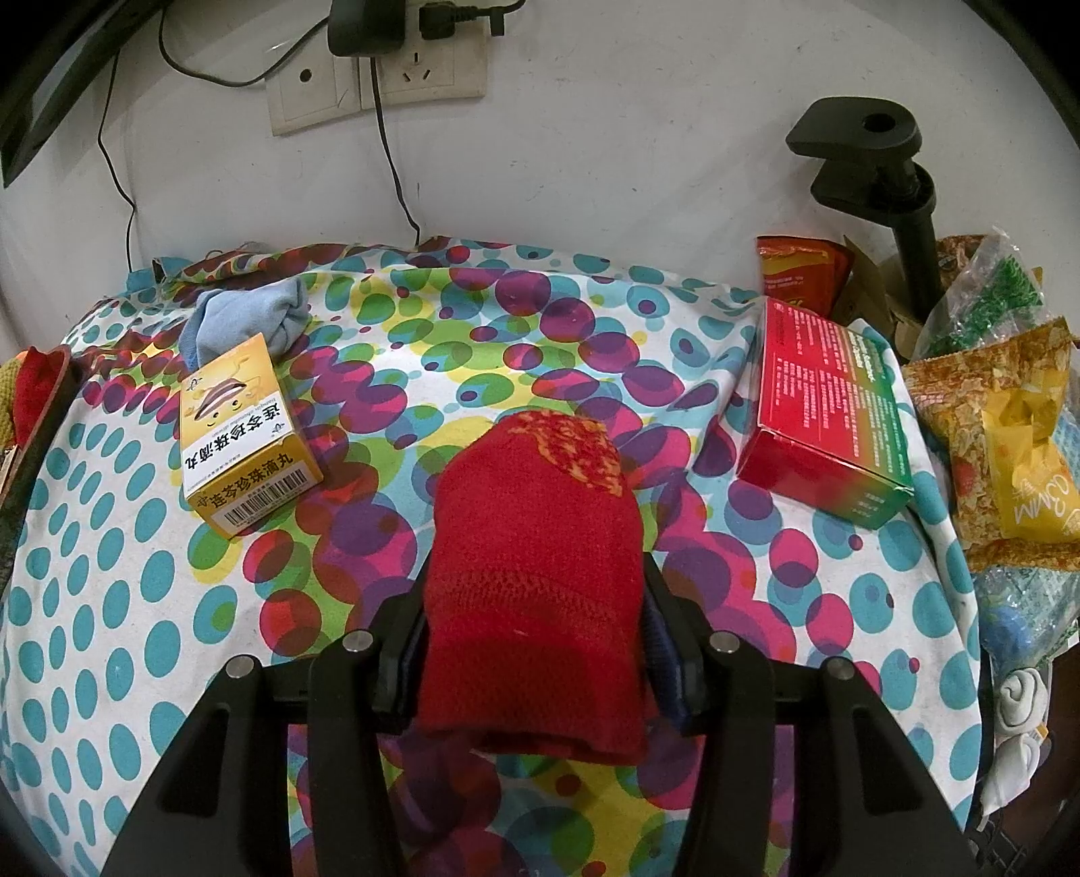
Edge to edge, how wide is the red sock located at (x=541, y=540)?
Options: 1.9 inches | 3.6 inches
1.9 inches
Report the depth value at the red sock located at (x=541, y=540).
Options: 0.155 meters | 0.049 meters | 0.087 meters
0.087 meters
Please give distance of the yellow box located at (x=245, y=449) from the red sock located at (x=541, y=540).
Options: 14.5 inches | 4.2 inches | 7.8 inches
4.2 inches
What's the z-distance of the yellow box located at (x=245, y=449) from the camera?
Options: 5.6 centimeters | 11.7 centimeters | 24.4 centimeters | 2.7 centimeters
11.7 centimeters
